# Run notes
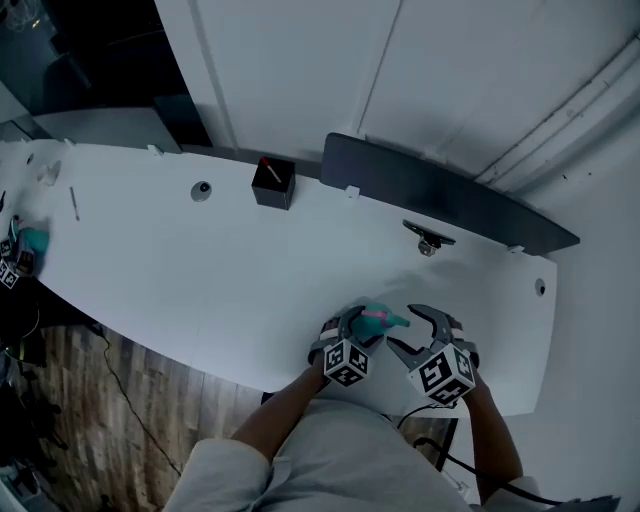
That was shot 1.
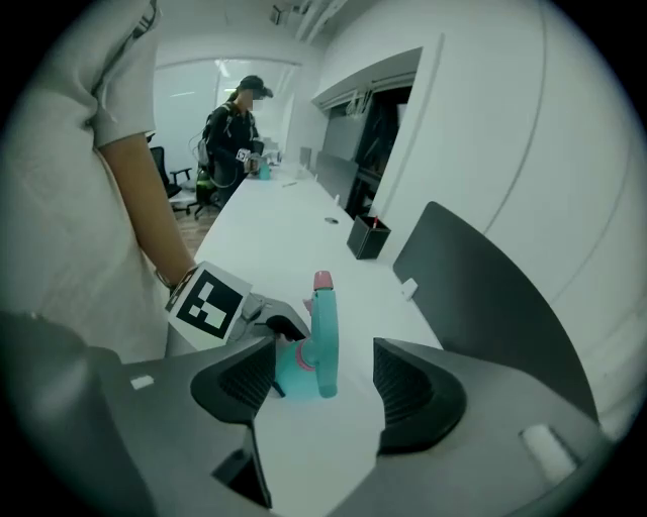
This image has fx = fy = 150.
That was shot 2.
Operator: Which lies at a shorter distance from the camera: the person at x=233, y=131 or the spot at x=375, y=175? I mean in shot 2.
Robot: Closer: the person at x=233, y=131
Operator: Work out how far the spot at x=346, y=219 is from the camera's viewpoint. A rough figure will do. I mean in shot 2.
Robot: 70 centimeters.
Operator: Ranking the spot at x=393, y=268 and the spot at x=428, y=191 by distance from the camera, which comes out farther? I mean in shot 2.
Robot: It's the spot at x=428, y=191.
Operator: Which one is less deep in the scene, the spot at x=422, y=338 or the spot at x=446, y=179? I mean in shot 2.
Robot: Going with the spot at x=422, y=338.
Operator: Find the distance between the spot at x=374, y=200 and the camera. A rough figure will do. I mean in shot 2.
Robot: 79 centimeters from the camera.
